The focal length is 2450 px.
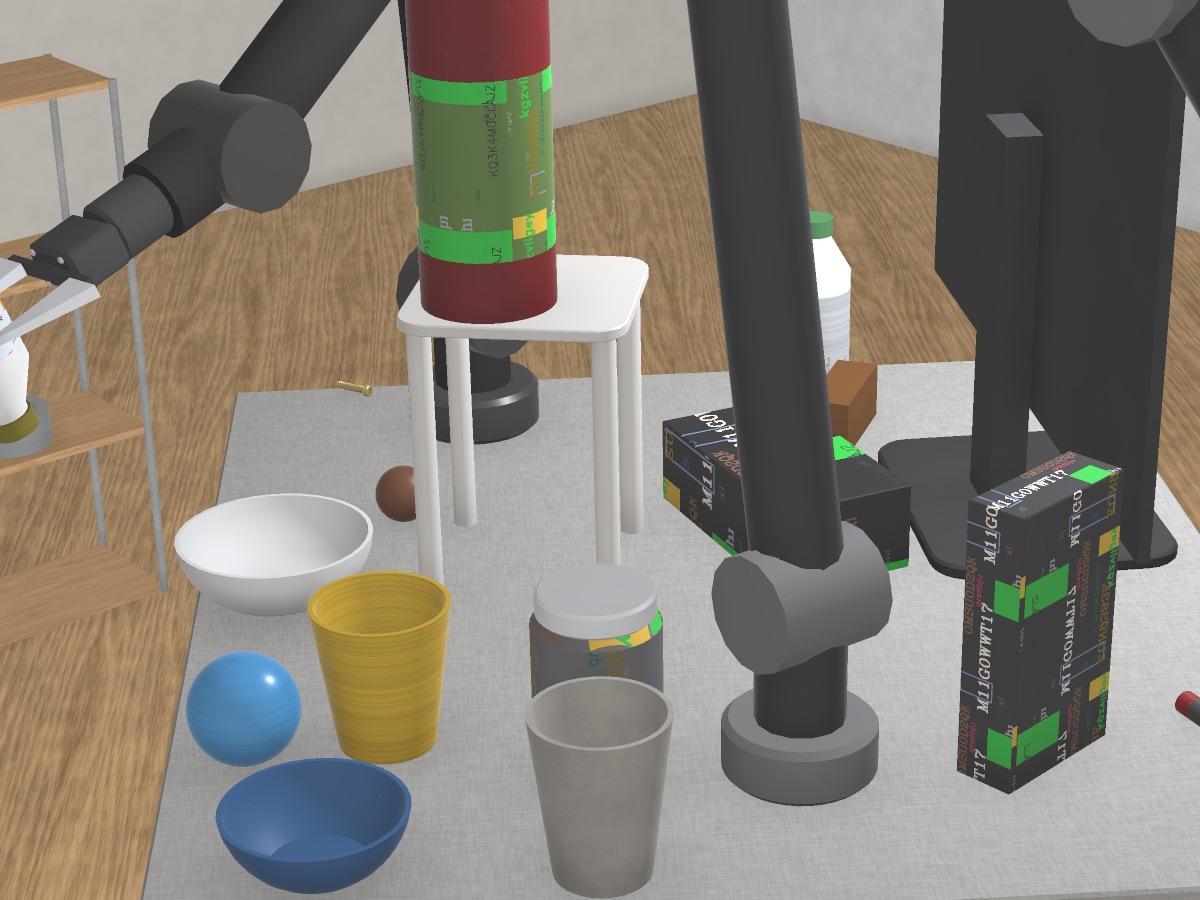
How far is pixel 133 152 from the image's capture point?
487.8cm

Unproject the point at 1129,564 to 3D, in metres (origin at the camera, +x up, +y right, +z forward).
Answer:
(-0.077, 0.354, 1.636)

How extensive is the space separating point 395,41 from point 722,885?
160.80 inches

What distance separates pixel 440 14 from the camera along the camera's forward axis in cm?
146.1

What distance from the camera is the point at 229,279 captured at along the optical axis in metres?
4.664

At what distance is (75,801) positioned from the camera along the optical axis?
9.658 ft

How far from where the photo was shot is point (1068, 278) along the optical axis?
1566 millimetres

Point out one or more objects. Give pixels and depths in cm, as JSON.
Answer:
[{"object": "ball", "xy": [243, 709], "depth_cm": 139.1}, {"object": "monitor", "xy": [1051, 262], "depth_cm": 160.3}]

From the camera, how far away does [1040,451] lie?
1798mm

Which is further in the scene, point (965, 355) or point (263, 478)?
point (965, 355)

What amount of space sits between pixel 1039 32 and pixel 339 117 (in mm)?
3695

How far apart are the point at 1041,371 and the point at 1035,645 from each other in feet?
1.093

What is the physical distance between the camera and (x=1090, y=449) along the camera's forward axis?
5.050 ft

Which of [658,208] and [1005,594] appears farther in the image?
[658,208]

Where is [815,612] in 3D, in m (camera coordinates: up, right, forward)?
(-0.089, 0.117, 1.333)

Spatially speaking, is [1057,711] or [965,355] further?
[965,355]

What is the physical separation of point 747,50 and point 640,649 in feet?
1.089

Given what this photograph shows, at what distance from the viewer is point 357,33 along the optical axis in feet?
5.503
